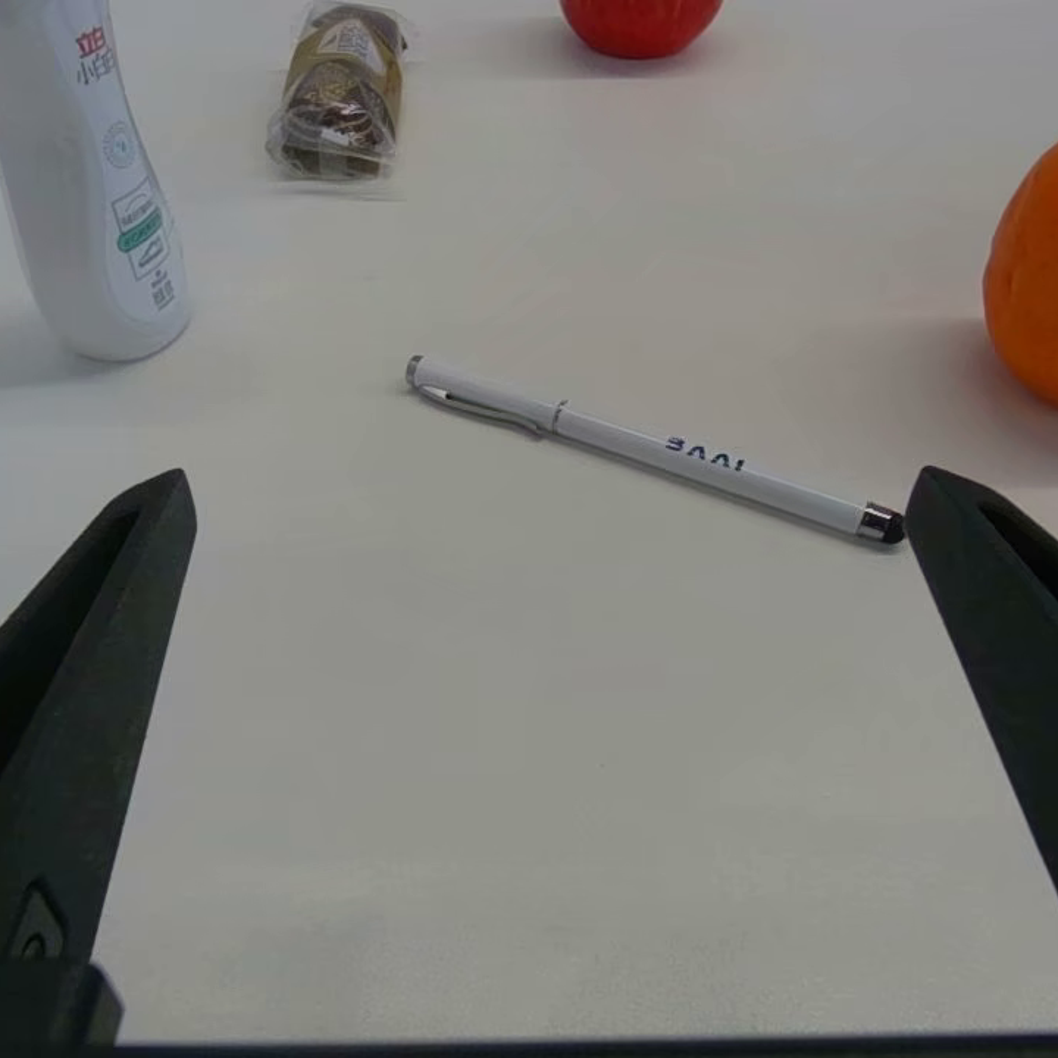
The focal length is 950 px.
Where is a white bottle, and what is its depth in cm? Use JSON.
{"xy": [37, 56], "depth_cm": 21.7}
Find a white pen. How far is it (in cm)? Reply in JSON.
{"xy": [448, 387], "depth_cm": 26.3}
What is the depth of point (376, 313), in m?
0.297
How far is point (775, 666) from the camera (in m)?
0.203
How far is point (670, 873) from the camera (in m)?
0.173
